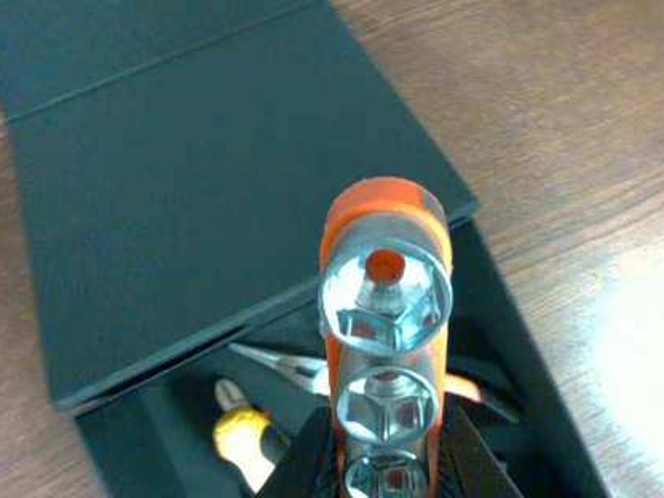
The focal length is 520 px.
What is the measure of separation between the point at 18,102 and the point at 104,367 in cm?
18.4

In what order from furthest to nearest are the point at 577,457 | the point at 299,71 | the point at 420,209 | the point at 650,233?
the point at 650,233
the point at 299,71
the point at 577,457
the point at 420,209

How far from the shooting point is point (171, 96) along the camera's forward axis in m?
0.304

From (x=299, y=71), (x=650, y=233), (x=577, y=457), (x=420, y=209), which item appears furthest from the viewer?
(x=650, y=233)

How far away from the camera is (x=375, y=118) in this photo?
0.269 m

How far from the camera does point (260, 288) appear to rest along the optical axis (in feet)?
0.769

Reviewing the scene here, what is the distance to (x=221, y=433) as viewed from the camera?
0.259m

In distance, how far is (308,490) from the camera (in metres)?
0.065

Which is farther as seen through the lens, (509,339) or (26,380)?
(26,380)

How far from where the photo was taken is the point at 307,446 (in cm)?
7.6

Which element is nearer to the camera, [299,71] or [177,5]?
[299,71]

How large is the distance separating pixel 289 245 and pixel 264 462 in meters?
0.107

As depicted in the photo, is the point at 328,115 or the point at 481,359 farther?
the point at 481,359

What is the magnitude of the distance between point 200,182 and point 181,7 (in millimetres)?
132

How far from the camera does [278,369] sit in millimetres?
295

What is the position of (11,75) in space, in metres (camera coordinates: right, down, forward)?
(-0.184, -0.100, 0.321)

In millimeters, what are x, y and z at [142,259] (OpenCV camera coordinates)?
(-86, 5, 251)

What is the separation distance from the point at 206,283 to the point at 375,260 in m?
0.180

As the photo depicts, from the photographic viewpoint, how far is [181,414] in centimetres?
30.1

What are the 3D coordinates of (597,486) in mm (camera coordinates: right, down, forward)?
(124, 111, 227)

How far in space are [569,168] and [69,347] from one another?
295 millimetres

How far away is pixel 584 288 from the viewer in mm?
314
